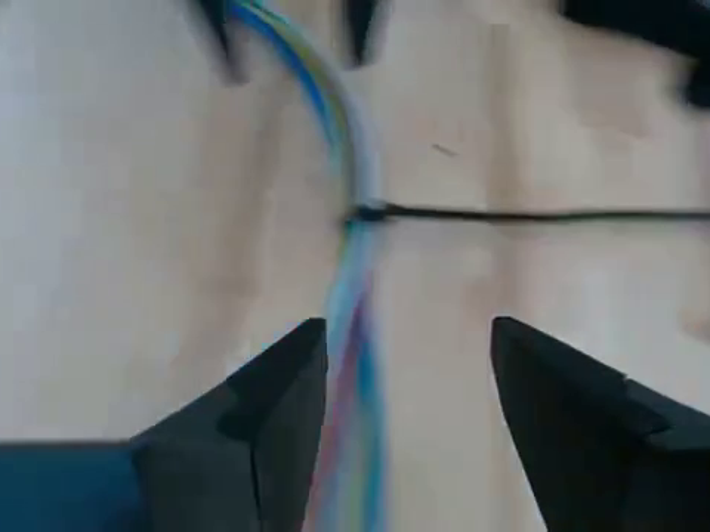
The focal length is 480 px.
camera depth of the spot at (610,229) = 21.3 centimeters
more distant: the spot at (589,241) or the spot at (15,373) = The spot at (589,241)
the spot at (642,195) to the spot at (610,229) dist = 2.9 centimeters
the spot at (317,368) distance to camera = 9.0 centimeters
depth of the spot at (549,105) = 23.2 centimeters
